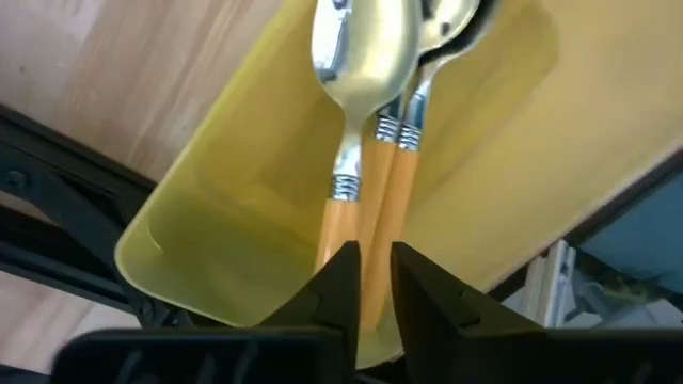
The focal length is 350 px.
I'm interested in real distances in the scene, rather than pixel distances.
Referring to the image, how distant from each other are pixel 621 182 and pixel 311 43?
0.678 ft

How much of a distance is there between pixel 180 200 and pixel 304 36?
0.313 feet

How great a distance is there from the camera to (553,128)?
0.185 m

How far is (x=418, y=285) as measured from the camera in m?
0.076

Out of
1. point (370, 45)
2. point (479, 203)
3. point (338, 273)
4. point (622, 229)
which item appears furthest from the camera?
point (622, 229)

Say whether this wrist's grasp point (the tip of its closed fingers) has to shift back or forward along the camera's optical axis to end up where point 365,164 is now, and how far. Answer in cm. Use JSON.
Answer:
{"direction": "forward", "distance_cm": 2.9}

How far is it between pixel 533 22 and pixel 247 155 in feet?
0.476

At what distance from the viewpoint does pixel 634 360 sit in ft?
0.117

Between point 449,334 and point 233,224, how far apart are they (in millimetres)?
146

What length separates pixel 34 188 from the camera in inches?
5.46

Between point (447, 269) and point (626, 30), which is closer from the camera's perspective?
point (626, 30)

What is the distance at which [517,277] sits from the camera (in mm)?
243

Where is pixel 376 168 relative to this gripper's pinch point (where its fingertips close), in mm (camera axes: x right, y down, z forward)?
(3, -30, 30)

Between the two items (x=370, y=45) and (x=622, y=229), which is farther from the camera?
(x=622, y=229)

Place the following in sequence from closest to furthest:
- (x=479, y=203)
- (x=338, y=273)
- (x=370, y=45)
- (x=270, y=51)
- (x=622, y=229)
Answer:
(x=338, y=273)
(x=370, y=45)
(x=270, y=51)
(x=479, y=203)
(x=622, y=229)

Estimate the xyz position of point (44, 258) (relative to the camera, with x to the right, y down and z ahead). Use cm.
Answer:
(-14.0, 3.0, 16.0)

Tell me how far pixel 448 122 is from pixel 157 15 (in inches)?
5.37

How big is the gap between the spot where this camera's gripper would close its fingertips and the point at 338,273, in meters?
0.032

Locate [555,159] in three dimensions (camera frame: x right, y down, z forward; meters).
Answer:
(0.121, -0.020, 0.197)

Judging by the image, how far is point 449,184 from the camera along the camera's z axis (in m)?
0.197

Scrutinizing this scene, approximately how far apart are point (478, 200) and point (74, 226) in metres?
0.203

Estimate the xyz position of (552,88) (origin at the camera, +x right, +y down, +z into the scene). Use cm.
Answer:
(10.4, -5.4, 17.1)

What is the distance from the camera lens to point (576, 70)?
0.168 metres

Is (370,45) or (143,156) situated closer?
(370,45)

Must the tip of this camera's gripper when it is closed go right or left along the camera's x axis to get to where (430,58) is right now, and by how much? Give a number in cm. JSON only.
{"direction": "right", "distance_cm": 2.3}

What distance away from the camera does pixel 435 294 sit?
0.230 ft

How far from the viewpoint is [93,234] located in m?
0.142
